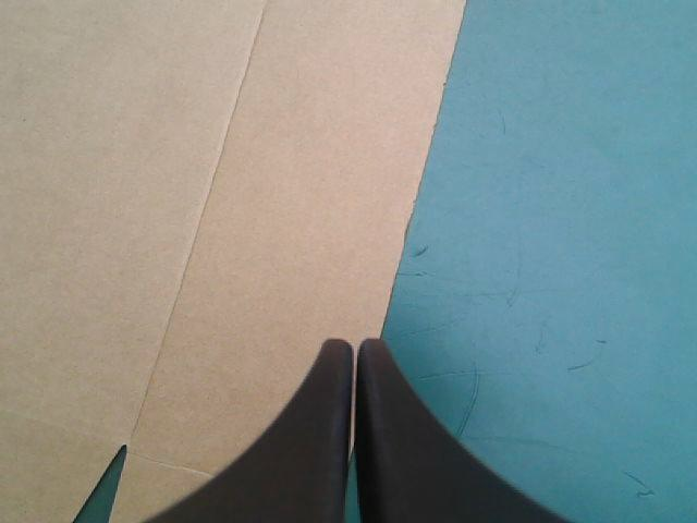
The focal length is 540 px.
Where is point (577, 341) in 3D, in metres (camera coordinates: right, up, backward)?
(0.102, -0.047, -0.240)

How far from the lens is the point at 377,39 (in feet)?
0.880

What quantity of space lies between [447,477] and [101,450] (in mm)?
223

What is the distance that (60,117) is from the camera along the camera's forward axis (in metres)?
0.270

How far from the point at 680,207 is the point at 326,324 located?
0.555ft

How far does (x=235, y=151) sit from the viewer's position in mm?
262

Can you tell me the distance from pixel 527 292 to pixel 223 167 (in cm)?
15.4

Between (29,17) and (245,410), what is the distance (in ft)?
0.745

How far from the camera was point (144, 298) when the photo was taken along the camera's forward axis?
253 millimetres

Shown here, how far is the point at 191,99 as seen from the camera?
10.55 inches

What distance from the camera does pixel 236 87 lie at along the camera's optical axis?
268 mm

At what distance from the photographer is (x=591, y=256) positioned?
24.5 centimetres

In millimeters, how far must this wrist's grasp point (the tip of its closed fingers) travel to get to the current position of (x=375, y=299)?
126

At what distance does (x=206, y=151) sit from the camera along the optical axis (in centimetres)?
26.3

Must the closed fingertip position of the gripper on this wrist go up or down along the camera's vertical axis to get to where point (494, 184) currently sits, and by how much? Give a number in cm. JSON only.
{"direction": "up", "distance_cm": 5.6}

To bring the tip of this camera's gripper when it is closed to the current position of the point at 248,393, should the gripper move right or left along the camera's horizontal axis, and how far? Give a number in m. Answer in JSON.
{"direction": "left", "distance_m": 0.046}

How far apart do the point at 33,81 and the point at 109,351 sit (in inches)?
5.59

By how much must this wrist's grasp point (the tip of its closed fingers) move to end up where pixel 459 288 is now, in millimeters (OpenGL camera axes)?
(50, 8, -124)

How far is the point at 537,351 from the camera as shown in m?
0.240

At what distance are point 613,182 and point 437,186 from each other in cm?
8.0

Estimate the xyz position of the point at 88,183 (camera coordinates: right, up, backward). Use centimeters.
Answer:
(-12.6, 2.5, -26.4)

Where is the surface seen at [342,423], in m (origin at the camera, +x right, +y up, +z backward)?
(-0.001, -0.030, -0.086)
